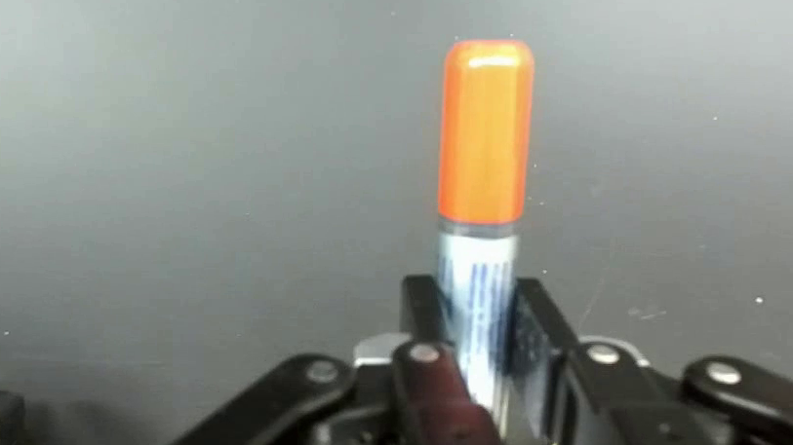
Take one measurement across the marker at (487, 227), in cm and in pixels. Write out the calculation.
Actual size ~ 1.6 cm
Edges: (440, 224), (515, 229)
Size in the image = sqrt((515 - 440)**2 + (229 - 224)**2) = 75 px
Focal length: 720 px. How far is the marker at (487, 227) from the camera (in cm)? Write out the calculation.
Depth = focal length * actual size / size in the image = 720 * 1.6 / 75 = 15.4 cm
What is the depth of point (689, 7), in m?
0.323
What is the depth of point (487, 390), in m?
0.163
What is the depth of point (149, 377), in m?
0.350
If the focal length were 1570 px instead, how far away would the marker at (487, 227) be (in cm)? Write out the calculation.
Depth = focal length * actual size / size in the image = 1570 * 1.6 / 75 = 33.5 cm
